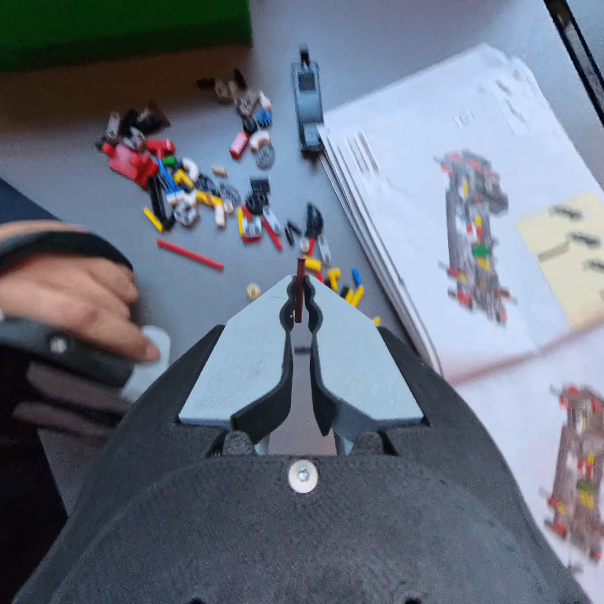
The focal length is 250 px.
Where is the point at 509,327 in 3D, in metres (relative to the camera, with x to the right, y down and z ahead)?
(0.171, 0.021, 0.208)

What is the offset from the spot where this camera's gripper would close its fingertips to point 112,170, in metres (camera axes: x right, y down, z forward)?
(-0.173, -0.106, 0.079)

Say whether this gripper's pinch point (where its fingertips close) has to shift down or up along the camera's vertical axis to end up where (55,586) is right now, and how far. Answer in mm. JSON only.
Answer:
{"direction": "down", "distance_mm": 59}

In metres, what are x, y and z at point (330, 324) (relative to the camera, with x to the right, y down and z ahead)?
(0.011, 0.009, 0.097)

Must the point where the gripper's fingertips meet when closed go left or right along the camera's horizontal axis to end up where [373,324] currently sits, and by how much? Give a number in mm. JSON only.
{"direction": "right", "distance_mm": 28}

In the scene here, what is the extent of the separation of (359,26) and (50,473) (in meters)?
0.501

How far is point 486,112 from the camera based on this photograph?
228mm

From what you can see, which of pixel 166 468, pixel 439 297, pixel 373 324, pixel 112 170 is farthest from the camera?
pixel 112 170

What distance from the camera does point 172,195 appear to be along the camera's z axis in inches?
8.89

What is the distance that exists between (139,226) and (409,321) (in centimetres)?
25.1

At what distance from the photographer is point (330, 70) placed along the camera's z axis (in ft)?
0.782

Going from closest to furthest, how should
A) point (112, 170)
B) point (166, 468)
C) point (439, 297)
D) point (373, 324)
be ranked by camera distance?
point (166, 468) → point (373, 324) → point (439, 297) → point (112, 170)

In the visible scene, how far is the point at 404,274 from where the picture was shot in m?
0.209

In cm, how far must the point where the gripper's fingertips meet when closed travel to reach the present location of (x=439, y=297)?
12.7

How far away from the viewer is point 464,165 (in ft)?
0.736

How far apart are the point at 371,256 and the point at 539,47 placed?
0.260 metres

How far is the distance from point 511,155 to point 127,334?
1.087 ft

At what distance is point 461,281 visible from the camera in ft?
0.695

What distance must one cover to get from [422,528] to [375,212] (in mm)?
212

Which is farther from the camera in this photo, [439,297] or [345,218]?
[345,218]

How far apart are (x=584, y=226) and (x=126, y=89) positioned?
16.55 inches

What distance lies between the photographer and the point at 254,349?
0.085 m

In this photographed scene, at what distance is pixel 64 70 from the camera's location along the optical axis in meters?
0.236

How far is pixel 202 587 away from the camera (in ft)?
0.123

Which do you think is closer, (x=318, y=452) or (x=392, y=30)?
(x=318, y=452)

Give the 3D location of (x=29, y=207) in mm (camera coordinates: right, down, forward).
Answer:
(-214, -75, 199)
